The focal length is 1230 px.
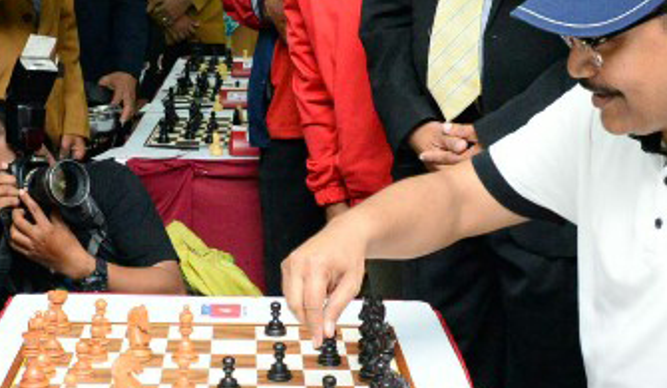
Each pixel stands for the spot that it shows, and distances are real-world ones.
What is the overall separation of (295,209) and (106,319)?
1.60 meters

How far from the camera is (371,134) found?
10.5 ft

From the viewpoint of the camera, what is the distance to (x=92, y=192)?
2.86 meters

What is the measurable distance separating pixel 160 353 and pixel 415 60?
42.2 inches

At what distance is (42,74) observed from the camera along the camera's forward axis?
9.01 ft

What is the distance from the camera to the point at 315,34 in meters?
3.23

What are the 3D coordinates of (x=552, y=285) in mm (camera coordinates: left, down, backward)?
(-441, 185, -2570)

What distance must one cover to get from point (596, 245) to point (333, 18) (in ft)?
4.80

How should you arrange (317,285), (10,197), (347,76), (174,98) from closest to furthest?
1. (317,285)
2. (10,197)
3. (347,76)
4. (174,98)

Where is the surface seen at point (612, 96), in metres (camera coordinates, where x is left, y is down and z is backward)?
(-0.36, -0.13, -1.66)

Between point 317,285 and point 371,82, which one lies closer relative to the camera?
point 317,285

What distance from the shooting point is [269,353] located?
6.56ft

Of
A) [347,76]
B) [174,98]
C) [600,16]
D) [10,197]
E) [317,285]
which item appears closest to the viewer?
[600,16]

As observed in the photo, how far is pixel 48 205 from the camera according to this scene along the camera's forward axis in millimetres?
2638

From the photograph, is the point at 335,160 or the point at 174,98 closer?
the point at 335,160

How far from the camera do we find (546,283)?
2.57m

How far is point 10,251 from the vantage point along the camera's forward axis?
2.72 metres

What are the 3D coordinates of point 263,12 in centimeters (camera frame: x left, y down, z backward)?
(21, -56, -376)

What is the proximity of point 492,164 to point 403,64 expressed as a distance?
0.74 metres

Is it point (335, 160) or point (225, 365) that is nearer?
point (225, 365)

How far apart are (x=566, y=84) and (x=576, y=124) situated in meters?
0.51

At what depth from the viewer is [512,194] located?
6.75ft

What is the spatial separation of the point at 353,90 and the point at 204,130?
4.13 feet
